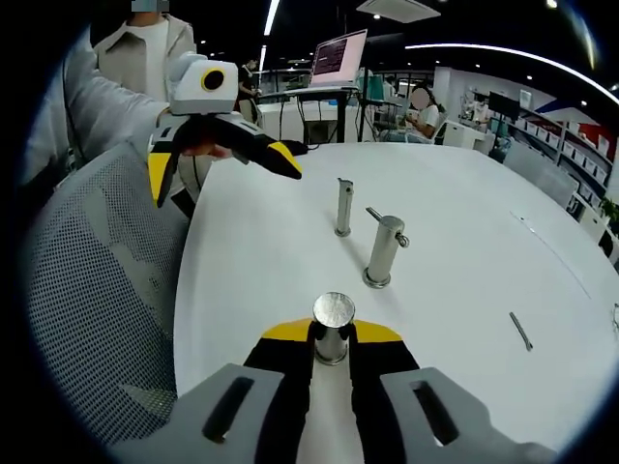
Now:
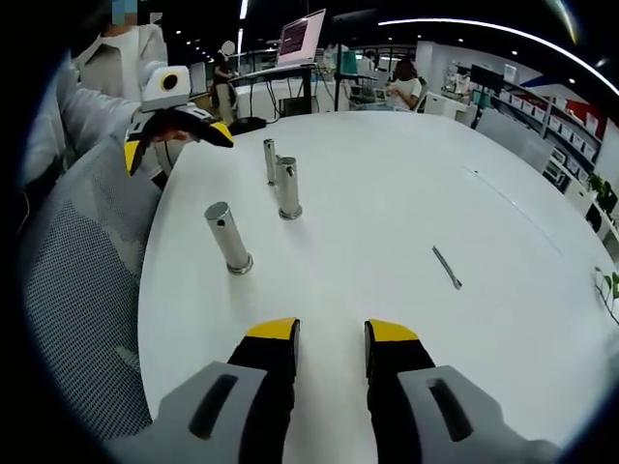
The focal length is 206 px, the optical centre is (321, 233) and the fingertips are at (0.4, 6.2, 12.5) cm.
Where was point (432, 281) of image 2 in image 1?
[506, 345]
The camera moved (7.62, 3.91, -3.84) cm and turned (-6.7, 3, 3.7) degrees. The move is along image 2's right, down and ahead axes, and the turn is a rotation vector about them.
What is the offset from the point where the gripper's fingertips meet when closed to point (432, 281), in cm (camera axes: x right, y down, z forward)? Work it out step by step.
Match in image 1: (506, 345)
Lens distortion: too large to triangulate
Depth ≈ 16.4 cm
Right of the camera ≈ 10.0 cm
Down from the camera ≈ 4.3 cm
Offset = (right, down, depth) − fingertips = (10.0, 4.3, 16.4) − (0.4, 6.2, 12.5) = (9.6, -1.9, 3.9) cm
Is that point where the fingertips would close? no
